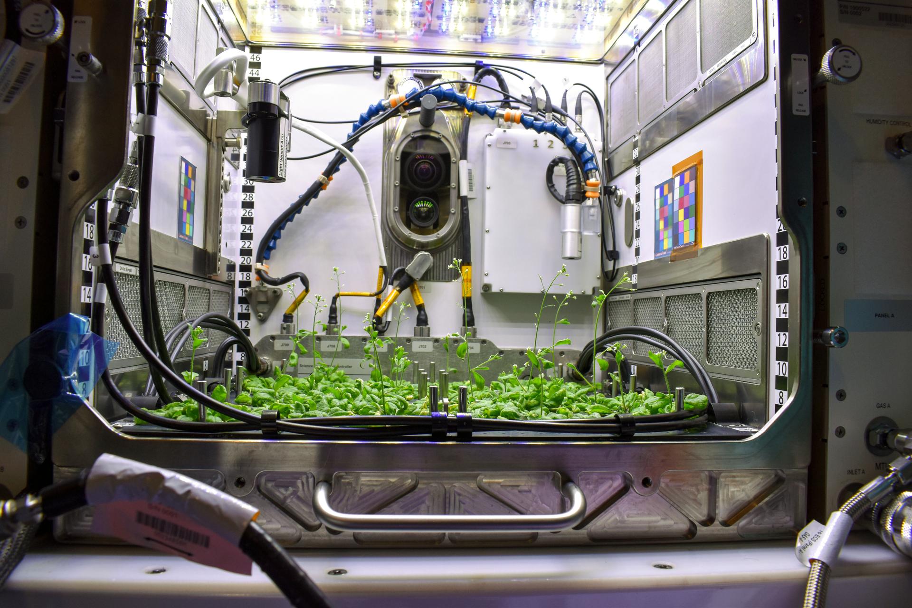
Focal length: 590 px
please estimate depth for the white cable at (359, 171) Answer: About 73.8 cm from the camera.
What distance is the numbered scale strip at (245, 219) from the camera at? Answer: Roughly 76.2 cm.
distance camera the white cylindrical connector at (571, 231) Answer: The depth is 74.6 cm.
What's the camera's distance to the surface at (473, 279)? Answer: 79.1 cm from the camera.
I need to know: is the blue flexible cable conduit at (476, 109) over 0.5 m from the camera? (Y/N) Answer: Y
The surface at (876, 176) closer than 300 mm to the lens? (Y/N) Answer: N
